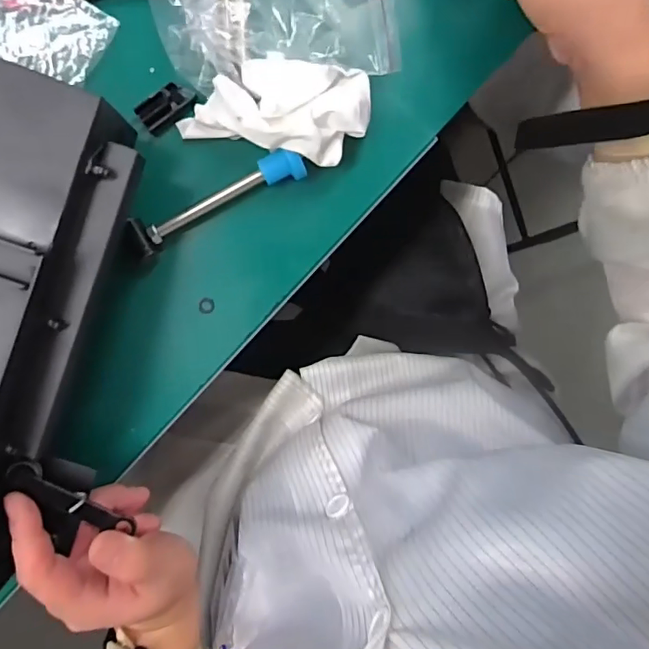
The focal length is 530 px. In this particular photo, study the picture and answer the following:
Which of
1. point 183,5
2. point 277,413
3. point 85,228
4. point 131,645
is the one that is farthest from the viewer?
point 277,413

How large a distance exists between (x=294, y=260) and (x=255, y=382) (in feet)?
0.74

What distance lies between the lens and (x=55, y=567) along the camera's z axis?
0.32 metres

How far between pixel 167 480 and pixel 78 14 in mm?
429

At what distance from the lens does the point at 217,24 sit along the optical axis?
13.48 inches

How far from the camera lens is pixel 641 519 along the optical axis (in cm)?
25.9

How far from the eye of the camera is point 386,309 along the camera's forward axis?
57.4 cm

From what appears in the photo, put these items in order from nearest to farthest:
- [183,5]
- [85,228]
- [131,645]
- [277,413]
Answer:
[85,228] < [183,5] < [131,645] < [277,413]

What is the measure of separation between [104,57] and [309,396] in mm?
331

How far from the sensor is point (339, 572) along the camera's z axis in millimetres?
327

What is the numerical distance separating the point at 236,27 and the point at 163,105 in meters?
0.07

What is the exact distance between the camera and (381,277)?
577mm

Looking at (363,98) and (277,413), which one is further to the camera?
(277,413)

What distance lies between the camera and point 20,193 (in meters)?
0.27

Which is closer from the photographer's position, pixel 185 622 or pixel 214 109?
pixel 214 109

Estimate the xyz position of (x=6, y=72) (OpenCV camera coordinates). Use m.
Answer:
(-0.164, -0.130, 0.261)

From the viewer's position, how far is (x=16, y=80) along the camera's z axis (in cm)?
26.2

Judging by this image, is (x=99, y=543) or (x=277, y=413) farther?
(x=277, y=413)

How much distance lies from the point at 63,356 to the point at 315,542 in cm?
19.9

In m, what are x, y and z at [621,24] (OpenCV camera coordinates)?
(0.169, -0.170, 0.298)

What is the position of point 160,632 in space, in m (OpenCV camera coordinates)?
(-0.122, 0.229, 0.397)

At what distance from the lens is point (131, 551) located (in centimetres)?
31.9

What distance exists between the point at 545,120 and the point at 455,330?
0.24 metres
